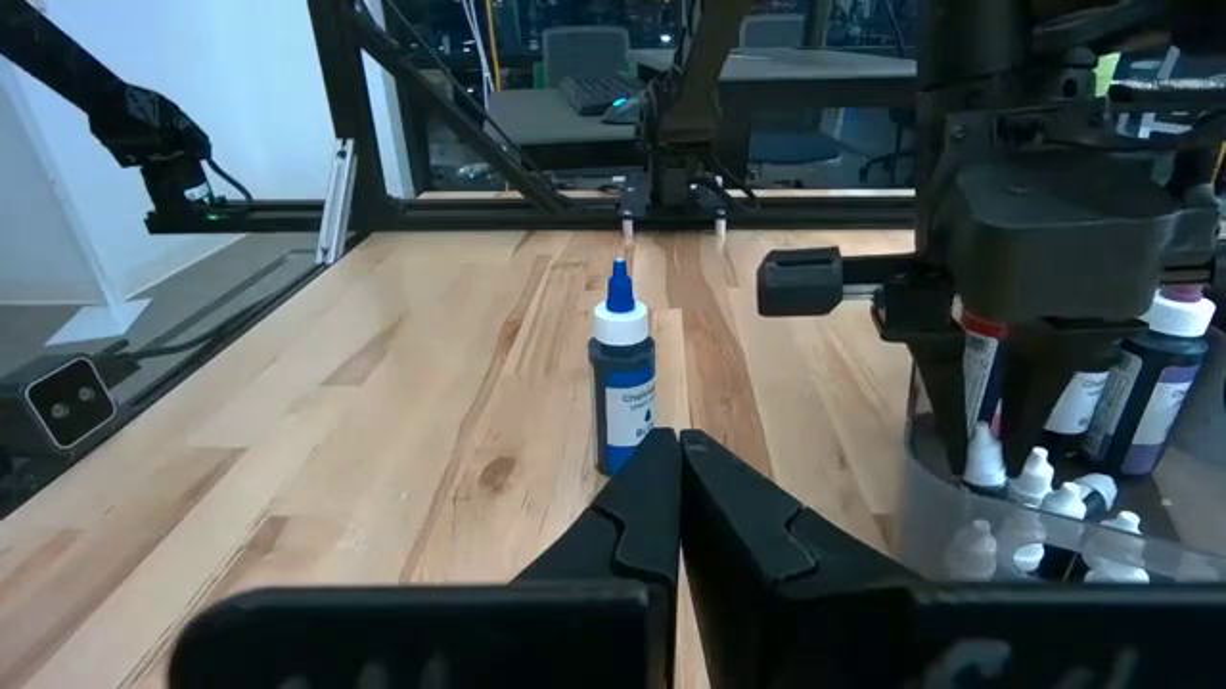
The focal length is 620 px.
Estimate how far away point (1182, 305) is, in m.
0.281
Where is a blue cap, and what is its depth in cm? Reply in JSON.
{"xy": [619, 303], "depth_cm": 30.3}
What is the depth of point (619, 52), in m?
3.187
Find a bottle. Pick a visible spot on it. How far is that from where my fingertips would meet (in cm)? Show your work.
Where the fingertips would meet: pixel (681, 452), depth ≈ 10.9 cm
Bottle: pixel (619, 345), depth ≈ 30.4 cm
Ahead = object depth - fingertip depth = 30.4 - 10.9 = 19.5 cm
Right of the fingertips ≈ -1.1 cm
Down from the fingertips ≈ -1.9 cm
Total distance = √(ahead² + right² + down²) = √(19.5² + (-1.1)² + (-1.9)²) = 19.6 cm
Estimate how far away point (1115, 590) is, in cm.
3.5
